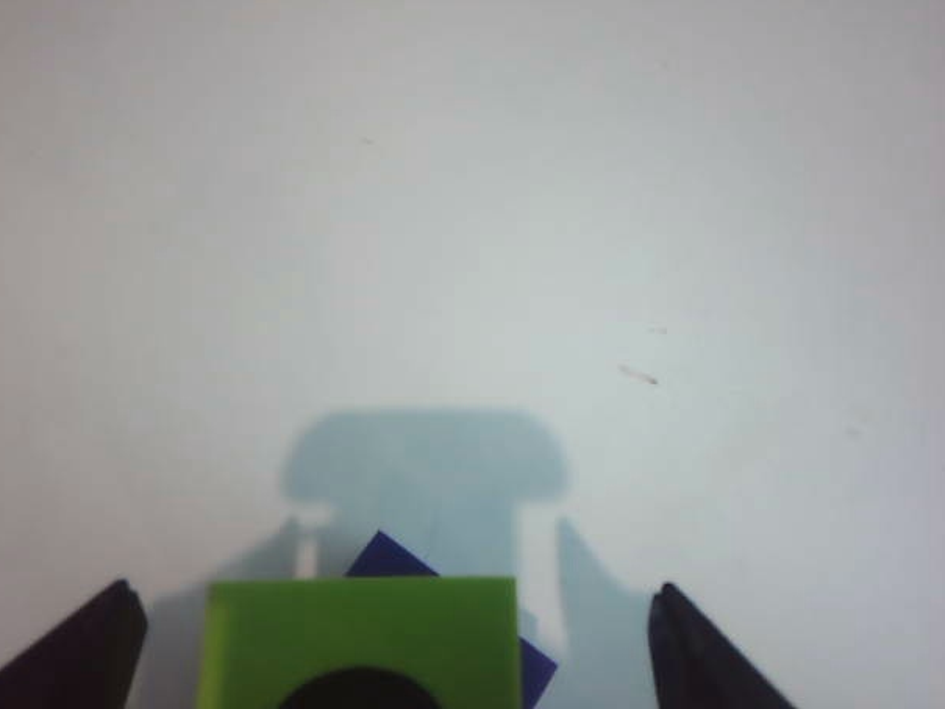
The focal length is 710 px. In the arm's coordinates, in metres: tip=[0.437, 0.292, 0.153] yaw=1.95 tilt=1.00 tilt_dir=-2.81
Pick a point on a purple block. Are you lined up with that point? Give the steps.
Purple block: at (383, 556)
Where the gripper would land if lowered vertically: (408, 642)
Gap right in the picture ≈ -0.006 m
Gap up in the picture ≈ 0.017 m
Picture right, in the arm's axes = (cos(yaw), sin(yaw)) = (cos(1.95), sin(1.95)) = (-0.370, 0.929)
Picture up, in the arm's axes = (-sin(yaw), cos(yaw)) = (-0.929, -0.370)
Move = gap right × picture right + gap up × picture up = -0.006 × (-0.370, 0.929) + 0.017 × (-0.929, -0.370) = (-0.014, -0.012) m
Target = tip + move = (0.437, 0.292) + (-0.014, -0.012) = (0.423, 0.280) m
Distance to move = √((-0.014)² + (-0.012)²) = 0.018 m
Lined up (within 0.02 m)? 0.018 < 0.02, so yes
